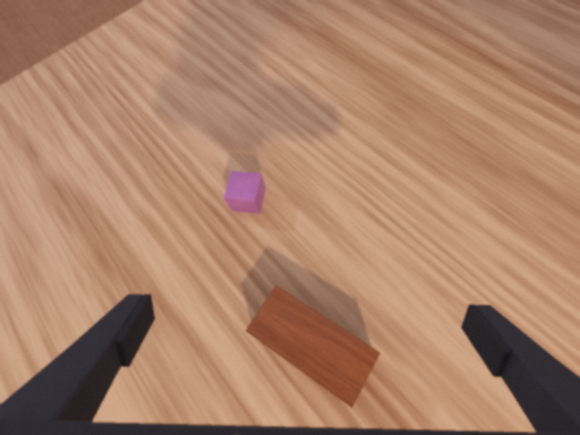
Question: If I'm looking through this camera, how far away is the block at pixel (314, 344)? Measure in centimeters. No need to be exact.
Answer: 21

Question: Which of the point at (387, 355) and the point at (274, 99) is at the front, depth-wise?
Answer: point at (387, 355)

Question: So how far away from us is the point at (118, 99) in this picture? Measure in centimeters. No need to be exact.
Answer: 36

